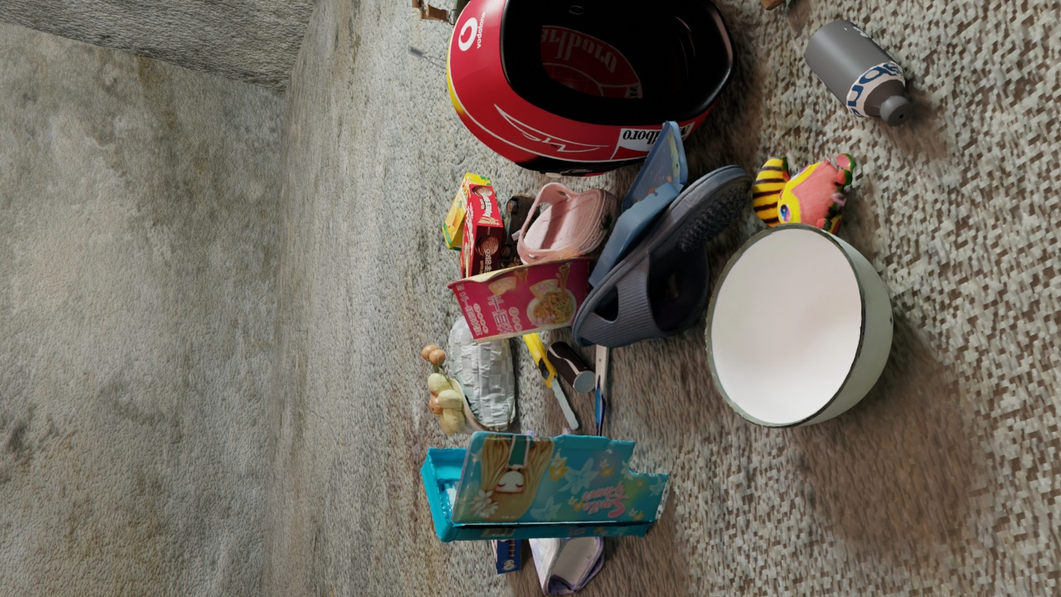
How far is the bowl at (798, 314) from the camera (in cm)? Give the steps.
Edge pixels: (798, 224), (798, 425)
Physical span across the line of sight ≈ 15.4 cm
Span in pixels = 425 − 224 = 201 px
Focal length ≈ 760 px
Depth = focal length × physical span ÷ span in pixels = 760 × 15.4 ÷ 201 = 58.2 cm
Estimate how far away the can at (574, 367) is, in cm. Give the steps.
Edge pixels: (549, 345), (594, 388)
Physical span across the line of sight ≈ 7.4 cm
Span in pixels = √((594 − 549)² + (388 − 345)²) = 62 px
Depth = focal length × physical span ÷ span in pixels = 760 × 7.4 ÷ 62 = 90.7 cm
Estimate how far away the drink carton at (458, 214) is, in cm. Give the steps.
Edge pixels: (483, 176), (448, 248)
Physical span across the line of sight ≈ 13.2 cm
Span in pixels = √((483 − 448)² + (248 − 176)²) = 80 px
Depth = focal length × physical span ÷ span in pixels = 760 × 13.2 ÷ 80 = 125.4 cm
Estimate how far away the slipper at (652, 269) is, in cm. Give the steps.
Edge pixels: (744, 169), (582, 345)
Physical span across the line of sight ≈ 22.8 cm
Span in pixels = √((744 − 582)² + (345 − 169)²) = 239 px
Depth = focal length × physical span ÷ span in pixels = 760 × 22.8 ÷ 239 = 72.5 cm
